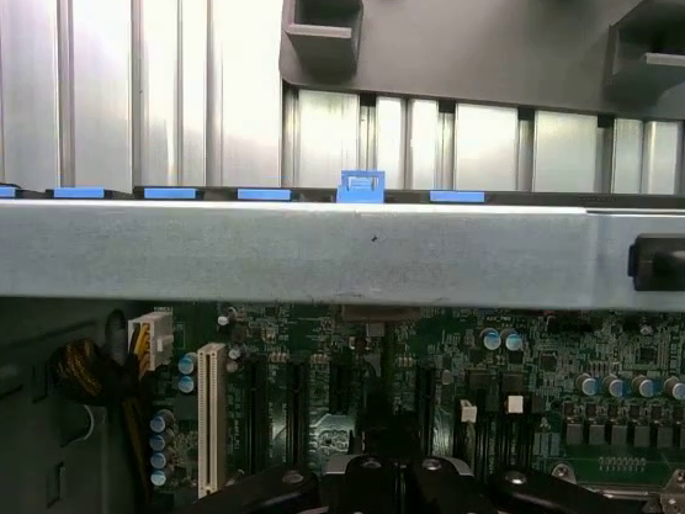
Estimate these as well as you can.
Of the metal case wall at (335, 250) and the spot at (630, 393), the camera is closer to the metal case wall at (335, 250).
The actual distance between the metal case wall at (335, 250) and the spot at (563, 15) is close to 9 inches.
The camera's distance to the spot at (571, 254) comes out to 3 inches.
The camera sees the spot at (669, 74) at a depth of 8 inches.
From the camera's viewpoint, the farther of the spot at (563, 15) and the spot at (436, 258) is the spot at (563, 15).
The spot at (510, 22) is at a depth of 9 inches.
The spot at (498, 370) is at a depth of 9 inches.
